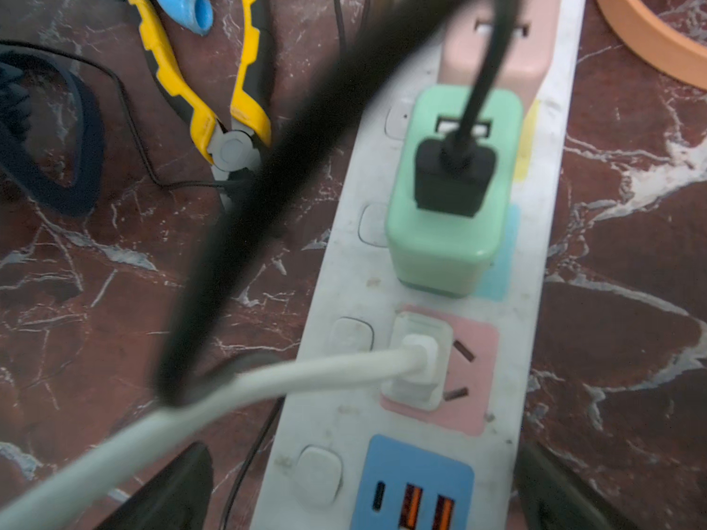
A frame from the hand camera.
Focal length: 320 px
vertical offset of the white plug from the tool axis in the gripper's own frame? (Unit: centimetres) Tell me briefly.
1.1 centimeters up in the wrist view.

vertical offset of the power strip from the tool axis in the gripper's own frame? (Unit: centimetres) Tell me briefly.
1.7 centimeters down in the wrist view.

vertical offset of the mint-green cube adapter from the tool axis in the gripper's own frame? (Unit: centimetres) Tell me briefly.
6.3 centimeters up in the wrist view.

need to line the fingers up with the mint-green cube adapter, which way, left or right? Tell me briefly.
Going by the photo, right.

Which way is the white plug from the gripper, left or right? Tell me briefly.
The white plug? right.

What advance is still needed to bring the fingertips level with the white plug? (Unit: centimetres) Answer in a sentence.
I'd say 1.5 centimeters.

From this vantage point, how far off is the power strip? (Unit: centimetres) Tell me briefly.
Around 10.4 centimeters.

